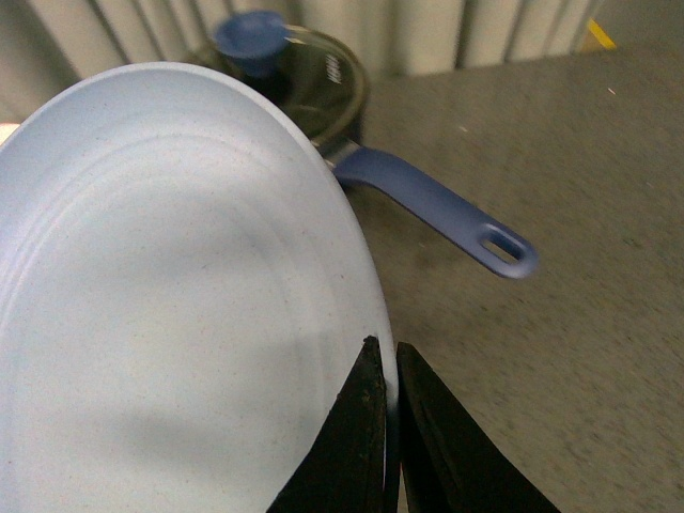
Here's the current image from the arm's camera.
Operator: Given 0.6 metres, is the surface at <639, 299> nearer the camera than that? Write 1 for yes and 0 for no.
Robot: 1
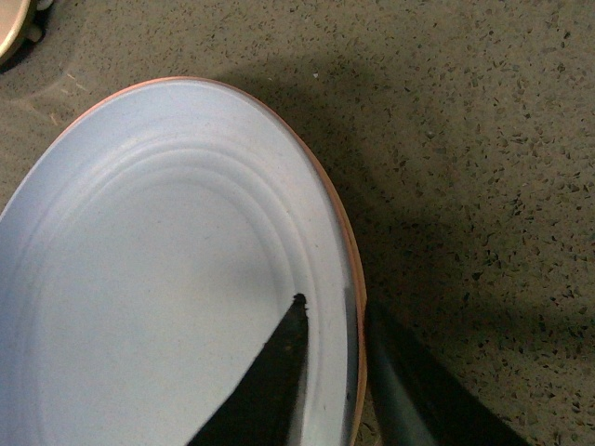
Operator: Given 0.2 metres, is the surface at <470, 353> nearer the camera than that? Write 1 for yes and 0 for no.
Robot: 1
